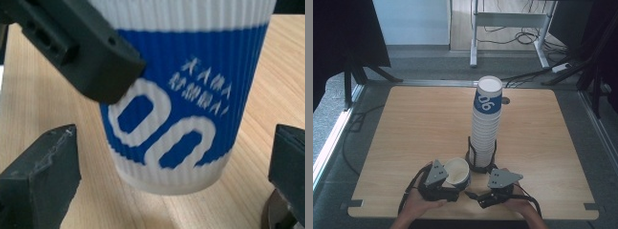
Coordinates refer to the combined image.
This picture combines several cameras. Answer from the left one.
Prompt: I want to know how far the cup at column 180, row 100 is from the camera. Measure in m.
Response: That's 0.089 metres.

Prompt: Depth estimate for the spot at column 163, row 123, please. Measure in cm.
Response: 9.4 centimetres from the camera.

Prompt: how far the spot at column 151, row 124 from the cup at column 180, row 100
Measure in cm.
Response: roughly 1.4 centimetres

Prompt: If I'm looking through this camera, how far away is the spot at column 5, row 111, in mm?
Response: Estimated at 229 millimetres.

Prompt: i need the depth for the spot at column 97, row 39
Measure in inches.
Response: The depth is 2.9 inches.

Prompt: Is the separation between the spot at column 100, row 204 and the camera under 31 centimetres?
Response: yes

